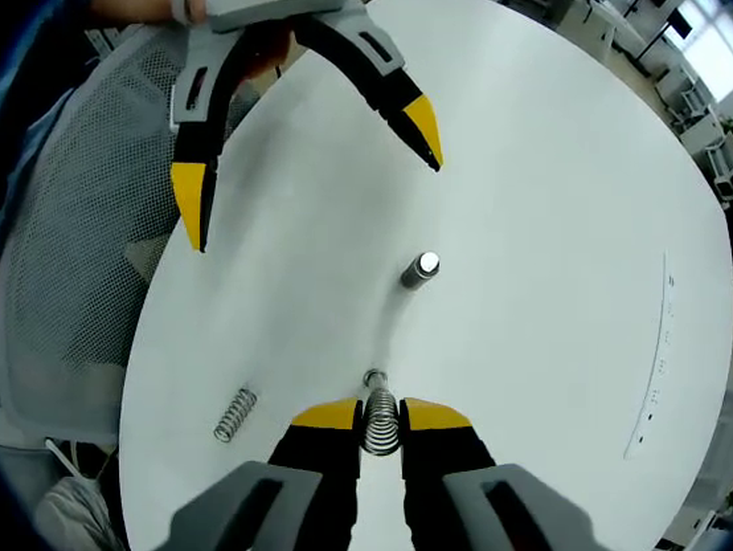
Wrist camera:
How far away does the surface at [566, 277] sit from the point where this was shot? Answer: 21.9 cm
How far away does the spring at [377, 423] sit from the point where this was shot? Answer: 9.8 cm
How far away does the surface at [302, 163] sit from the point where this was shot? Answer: 23.2 cm
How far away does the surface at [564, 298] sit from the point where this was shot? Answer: 21.5 cm
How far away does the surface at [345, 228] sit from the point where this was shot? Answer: 22.2 cm
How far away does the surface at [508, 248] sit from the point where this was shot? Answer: 22.2 cm
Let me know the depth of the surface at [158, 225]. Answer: 24.2 cm
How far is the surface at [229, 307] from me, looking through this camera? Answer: 20.8 cm
